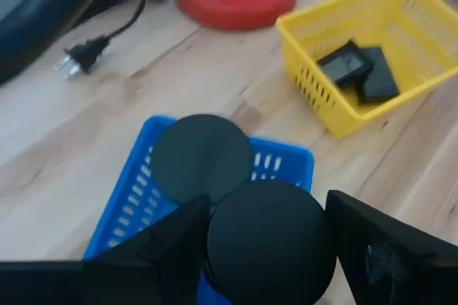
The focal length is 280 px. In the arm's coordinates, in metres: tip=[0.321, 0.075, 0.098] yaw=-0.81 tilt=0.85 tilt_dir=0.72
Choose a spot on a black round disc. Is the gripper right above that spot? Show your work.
Black round disc: pixel (265, 239)
Where the gripper would land: (271, 202)
Gap right in the image ≈ -0.005 m
Gap up in the image ≈ -0.017 m
Image right, in the arm's axes = (cos(yaw), sin(yaw)) = (cos(-0.81), sin(-0.81)) = (0.689, -0.724)
Image up, in the arm's axes = (-sin(yaw), cos(yaw)) = (0.724, 0.689)
Move = gap right * image right + gap up * image up = -0.005 * (0.689, -0.724) + (-0.017) * (0.724, 0.689) = (-0.016, -0.008) m
New position = tip + move = (0.321, 0.075) + (-0.016, -0.008) = (0.305, 0.067) m
Length of the move = sqrt((-0.016)^2 + (-0.008)^2) = 0.018 m
Lined up (within 0.02 m)? 0.018 < 0.02, so yes
